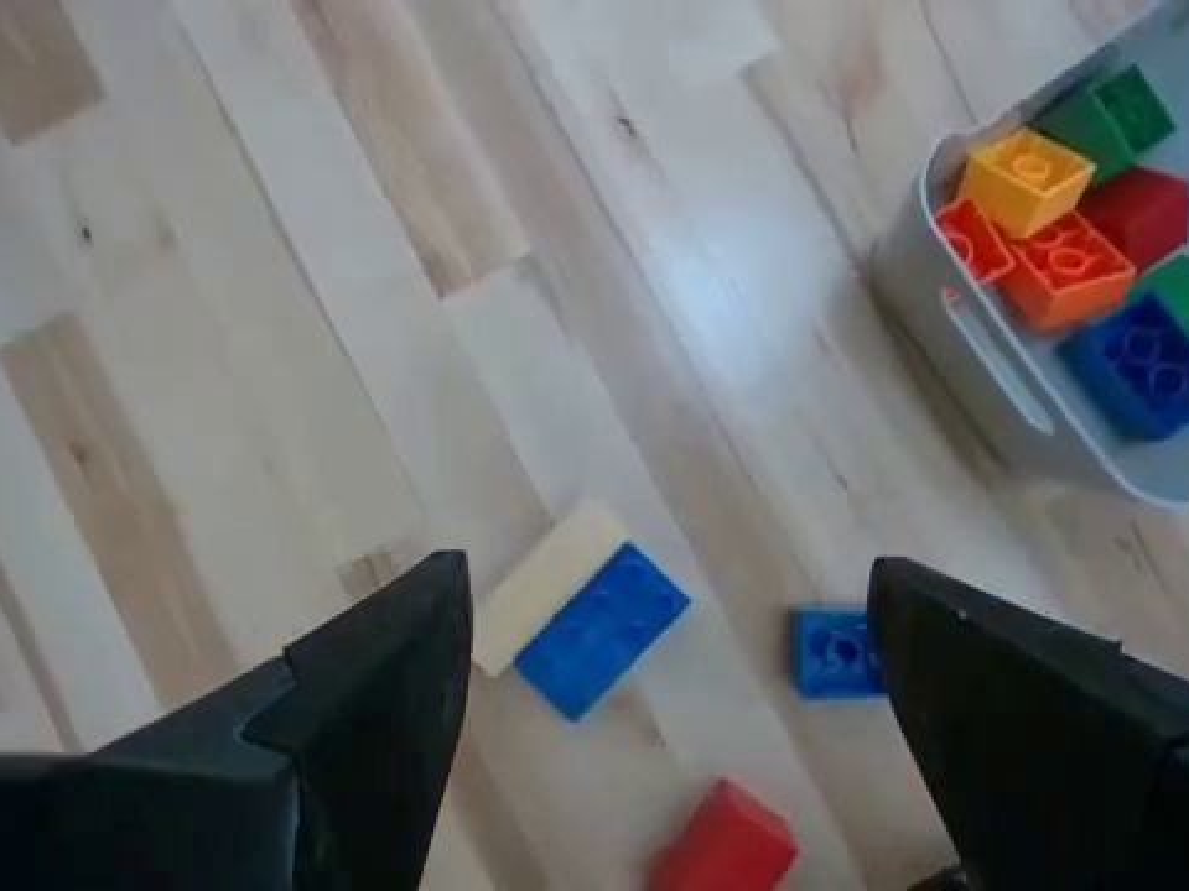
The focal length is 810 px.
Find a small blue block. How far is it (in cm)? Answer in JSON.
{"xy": [838, 649], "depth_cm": 30.0}
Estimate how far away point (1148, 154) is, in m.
0.32
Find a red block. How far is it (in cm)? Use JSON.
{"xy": [719, 837], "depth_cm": 28.7}
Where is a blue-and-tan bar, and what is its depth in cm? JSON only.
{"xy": [588, 615], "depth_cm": 30.3}
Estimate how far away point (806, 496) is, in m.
0.32
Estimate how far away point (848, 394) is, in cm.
32.2
